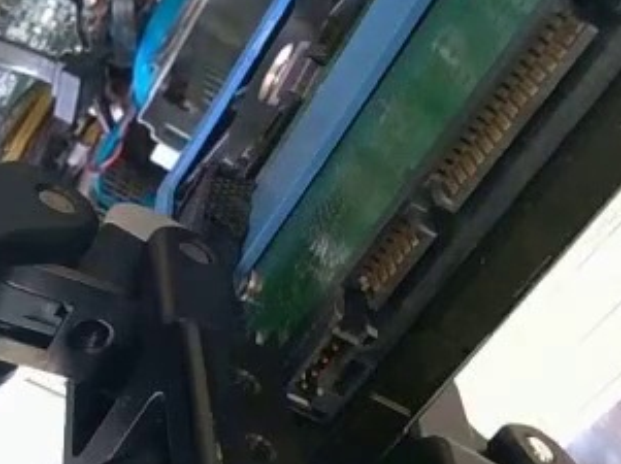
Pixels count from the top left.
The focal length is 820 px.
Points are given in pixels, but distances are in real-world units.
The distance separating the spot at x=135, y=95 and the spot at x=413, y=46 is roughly 19.9 cm.
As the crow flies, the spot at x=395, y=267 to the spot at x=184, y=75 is 16.6 cm.
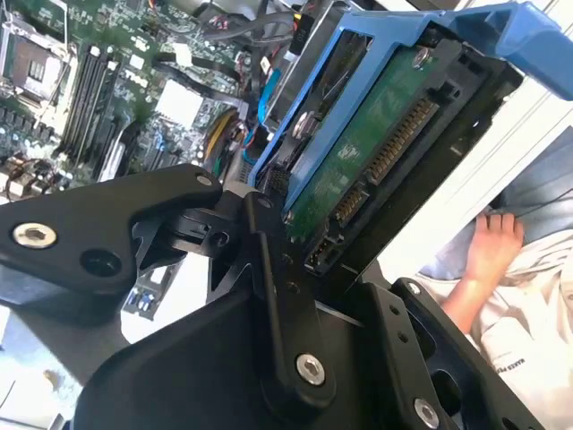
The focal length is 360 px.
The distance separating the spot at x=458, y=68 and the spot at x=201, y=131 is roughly 39.2 cm.
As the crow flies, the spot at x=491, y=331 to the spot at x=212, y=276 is 74.2 cm.
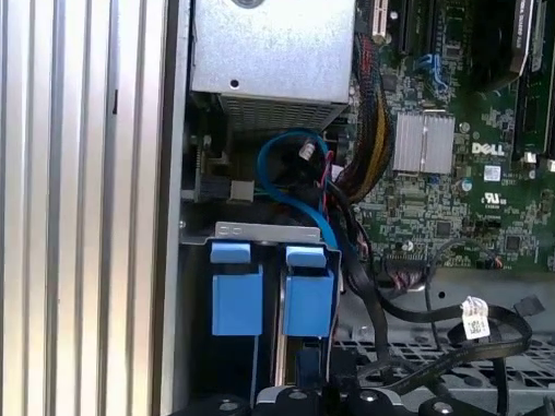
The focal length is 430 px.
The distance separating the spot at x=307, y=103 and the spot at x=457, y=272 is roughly 22.9 cm.
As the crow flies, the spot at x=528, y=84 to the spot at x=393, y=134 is 10.7 cm.
